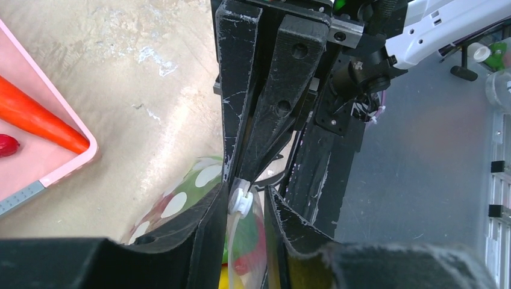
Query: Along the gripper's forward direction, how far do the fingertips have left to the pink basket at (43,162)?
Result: Approximately 12.6 cm
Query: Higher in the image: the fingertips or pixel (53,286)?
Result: The fingertips
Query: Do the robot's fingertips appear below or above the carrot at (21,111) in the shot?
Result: Below
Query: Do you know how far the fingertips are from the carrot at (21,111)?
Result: Approximately 33.0 cm
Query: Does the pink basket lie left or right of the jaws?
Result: Left
